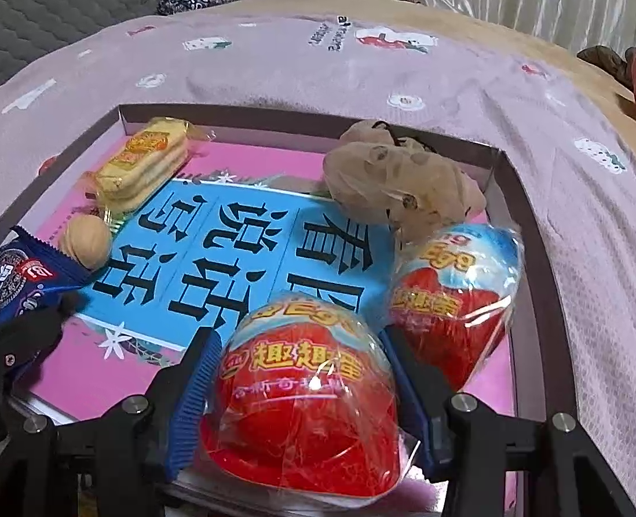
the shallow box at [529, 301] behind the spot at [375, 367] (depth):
2.6 in
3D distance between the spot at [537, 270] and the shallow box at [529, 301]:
0.6 in
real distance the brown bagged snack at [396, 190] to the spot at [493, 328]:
3.1 in
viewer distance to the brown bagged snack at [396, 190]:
6.3 in
